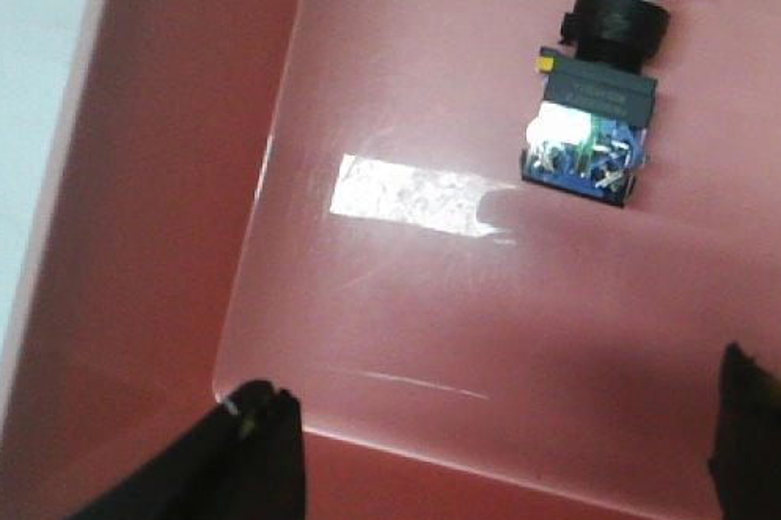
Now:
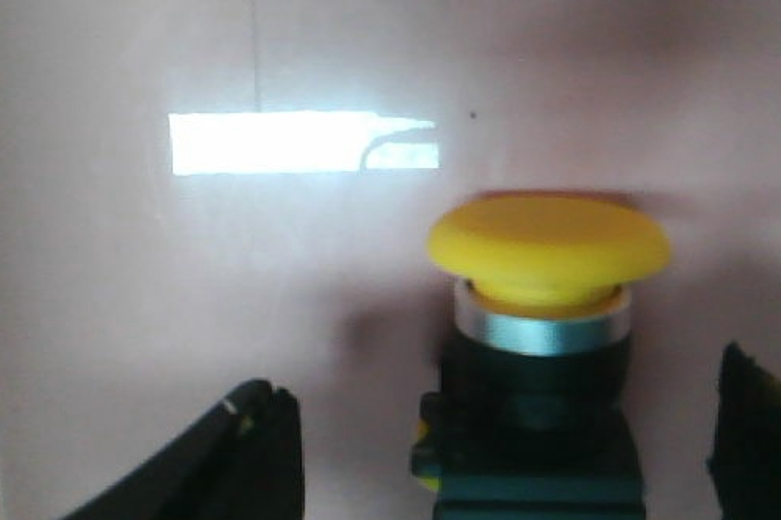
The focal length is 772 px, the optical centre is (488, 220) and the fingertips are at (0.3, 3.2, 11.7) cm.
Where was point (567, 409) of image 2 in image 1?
[630, 29]
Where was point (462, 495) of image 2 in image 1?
[564, 70]
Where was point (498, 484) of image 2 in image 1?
[583, 67]
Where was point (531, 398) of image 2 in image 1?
[613, 19]
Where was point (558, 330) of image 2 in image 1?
out of view
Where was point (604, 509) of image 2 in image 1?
[635, 93]
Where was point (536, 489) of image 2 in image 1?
[602, 74]
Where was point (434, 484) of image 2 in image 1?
[550, 64]
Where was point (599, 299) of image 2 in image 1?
out of view
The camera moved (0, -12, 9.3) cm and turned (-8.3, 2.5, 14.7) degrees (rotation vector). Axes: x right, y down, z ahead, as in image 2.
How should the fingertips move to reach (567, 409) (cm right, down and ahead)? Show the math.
In image 1: (630, 29)
Lens distortion: small
With the camera's turn undone = (630, 29) rotated by (8.3, -2.5, -14.7) degrees = (532, -120)
Disparity in y = -120 - 409 = -529 px
Pixels from centre = -120 - 220 = -340 px
Depth = (focal length · move down - pixels from centre · move ahead) / disparity = (772 · (-12) - (-340) · 9.3) / (-529) = (-9264 - (-3162)) / (-529) = -6102 / (-529) = 11.5 cm
Right of the camera = (x - centre x) · depth / focal length = (567 - 488) · 11.5 / 772 = 1.2 cm
Down from the camera = (y - centre y) · depth / focal length = (409 - 220) · 11.5 / 772 = 2.8 cm
Offset = (right, down, depth) - fingertips = (1.2, 2.8, 11.5) - (0.3, 3.2, 11.7) = (0.9, -0.4, -0.2) cm
Is that point where the fingertips would close? yes
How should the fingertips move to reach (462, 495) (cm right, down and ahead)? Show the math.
In image 1: (564, 70)
Lens distortion: small
With the camera's turn undone = (564, 70) rotated by (8.3, -2.5, -14.7) degrees = (476, -59)
Disparity in y = -59 - 495 = -554 px
Pixels from centre = -59 - 220 = -279 px
Depth = (focal length · move down - pixels from centre · move ahead) / disparity = (772 · (-12) - (-279) · 9.3) / (-554) = (-9264 - (-2594.7)) / (-554) = -6669.3 / (-554) = 12.0 cm
Right of the camera = (x - centre x) · depth / focal length = (462 - 488) · 12.0 / 772 = -0.4 cm
Down from the camera = (y - centre y) · depth / focal length = (495 - 220) · 12.0 / 772 = 4.3 cm
Offset = (right, down, depth) - fingertips = (-0.4, 4.3, 12.0) - (0.3, 3.2, 11.7) = (-0.7, 1.1, 0.3) cm
Is that point where the fingertips would close? maybe
